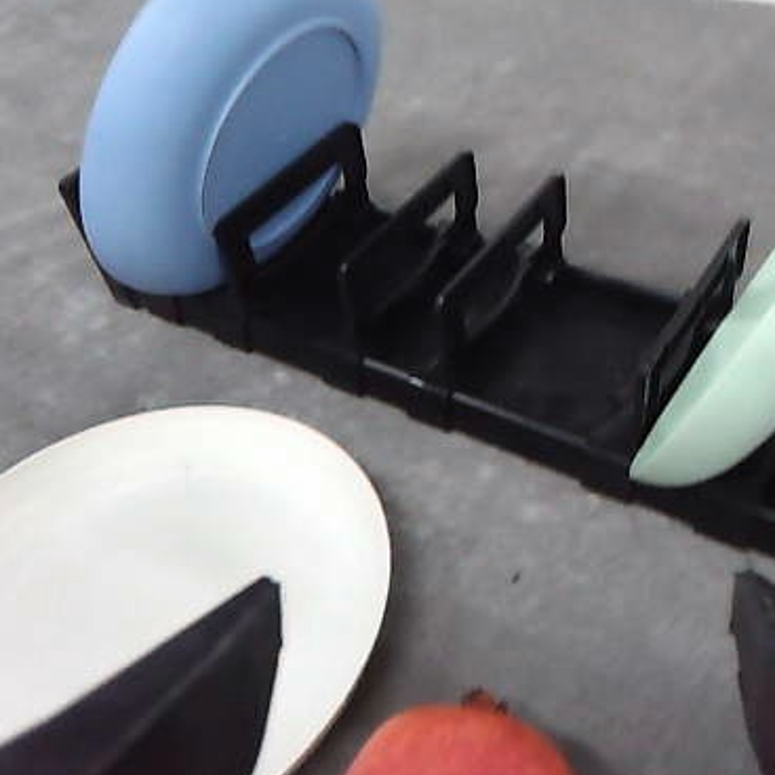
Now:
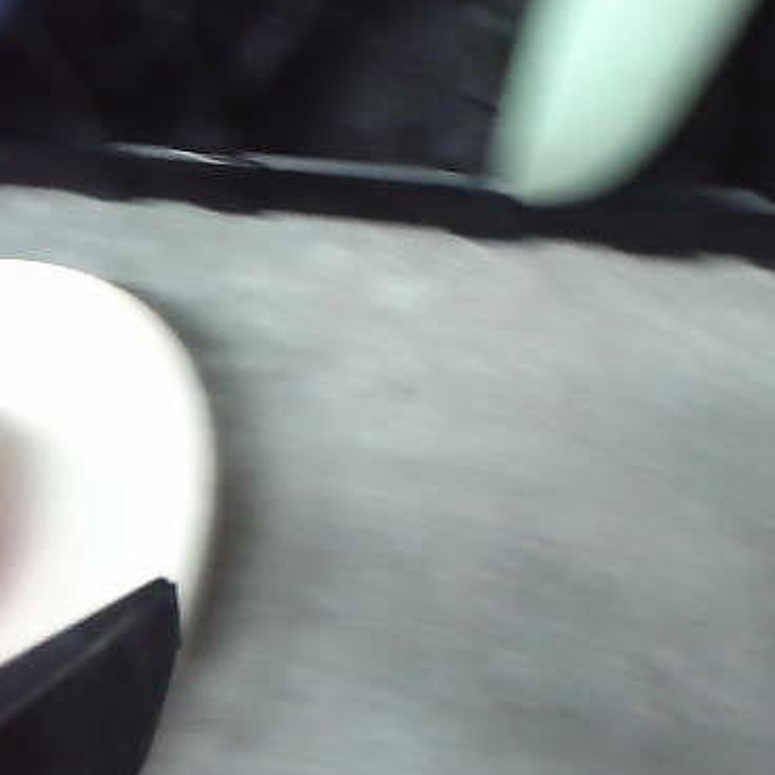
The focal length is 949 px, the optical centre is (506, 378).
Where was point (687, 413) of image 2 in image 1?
[713, 652]
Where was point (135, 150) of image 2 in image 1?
[373, 364]
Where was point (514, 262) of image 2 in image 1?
[614, 513]
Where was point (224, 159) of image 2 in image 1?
[431, 386]
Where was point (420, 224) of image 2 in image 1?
[553, 468]
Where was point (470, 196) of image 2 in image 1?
[594, 460]
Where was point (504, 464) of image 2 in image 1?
[580, 651]
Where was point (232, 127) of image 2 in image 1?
[448, 371]
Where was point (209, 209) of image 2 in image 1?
[405, 414]
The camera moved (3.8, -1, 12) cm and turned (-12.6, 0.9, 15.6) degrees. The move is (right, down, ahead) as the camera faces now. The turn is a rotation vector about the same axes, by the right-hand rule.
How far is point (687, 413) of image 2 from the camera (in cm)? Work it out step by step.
Match in image 1: (713, 652)
Lens distortion: small
With the camera's turn undone = (713, 652) rotated by (12.6, -0.9, -15.6) degrees = (727, 377)
Parallax in x = 727 − 687 = 40 px
Pixels from centre = 727 − 506 = 221 px
Depth = (focal length × move right − pixels from centre × move ahead) ÷ parallax = (949 × 3.8 − 221 × 12) ÷ 40 = (3606.2 − 2652) ÷ 40 = 954.2 ÷ 40 = 23.9 cm
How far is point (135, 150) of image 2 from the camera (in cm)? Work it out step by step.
Match in image 1: (373, 364)
Lens distortion: small
With the camera's turn undone = (373, 364) rotated by (12.6, -0.9, -15.6) degrees = (327, 193)
Parallax in x = 327 − 135 = 192 px
Pixels from centre = 327 − 506 = -179 px
Depth = (focal length × move right − pixels from centre × move ahead) ÷ parallax = (949 × 3.8 − (-179) × 12) ÷ 192 = (3606.2 − (-2148)) ÷ 192 = 5754.2 ÷ 192 = 30.0 cm
